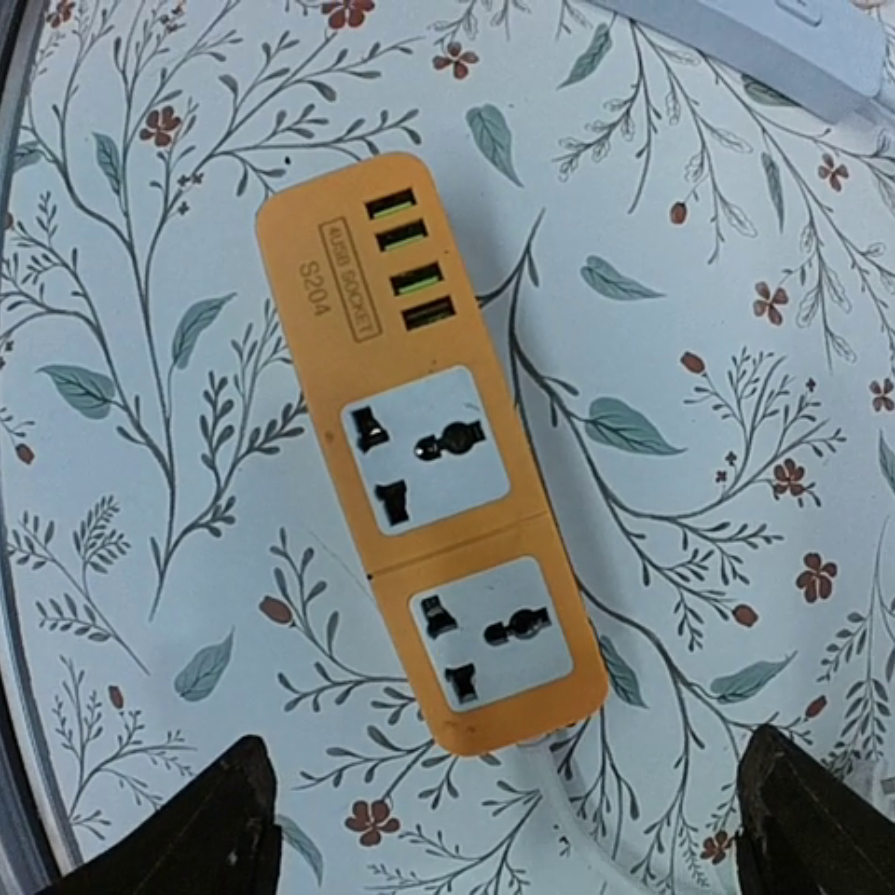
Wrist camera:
Would the white power strip at (817, 51) be in the half of this photo touching the neighbouring image if the neighbour went on the right?
Yes
Would pulling the orange power strip at (427, 452) toward the white power strip at (817, 51) mean dragging it to the right in the image?
Yes
